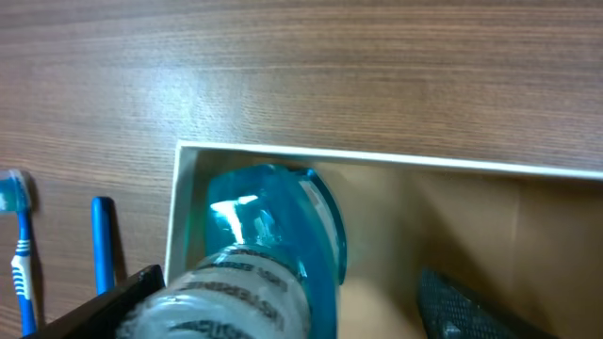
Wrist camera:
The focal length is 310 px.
how much do we shift the wrist sideways to center the fingers on the blue toothbrush at [15, 202]
Answer:
left by 24.1cm
How far away along the pointing direction is the blue toothbrush at [15, 202] from the gripper fingertips?
Answer:
14.8cm
